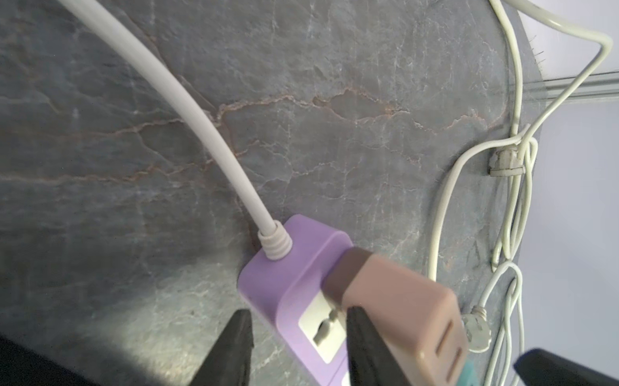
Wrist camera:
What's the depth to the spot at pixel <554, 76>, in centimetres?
52 centimetres.
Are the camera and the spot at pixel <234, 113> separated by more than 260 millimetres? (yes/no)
No.
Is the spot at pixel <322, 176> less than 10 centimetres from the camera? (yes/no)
No.
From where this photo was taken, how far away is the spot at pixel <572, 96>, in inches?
21 inches.
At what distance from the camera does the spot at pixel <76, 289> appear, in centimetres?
9 centimetres.
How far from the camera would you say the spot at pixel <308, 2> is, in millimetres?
129 millimetres.
